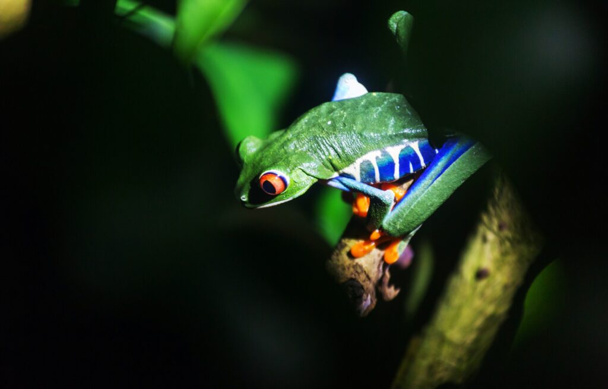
Input: whats closer to the camera the point at (481, 8) or the point at (119, 31)
Output: the point at (481, 8)
Input: Say the depth of the frog at (360, 162). [millimetres] Roughly is fine.
Output: 120 millimetres
Input: Distance of the point at (522, 248) from the lens? [millimetres] Roughly is fine.
Output: 134 millimetres
Input: I'd like to know the distance between the point at (481, 8) and the frog at (360, 162). [millimetres] Roughly is fine.
Output: 41 millimetres
Input: How far from the point at (471, 107) is the point at (119, 31)? [millimetres] Roughly is fine.
Output: 112 millimetres
Input: What distance separates the point at (471, 107) from the camera? [millimetres] Roughly is fine.
Output: 121 millimetres
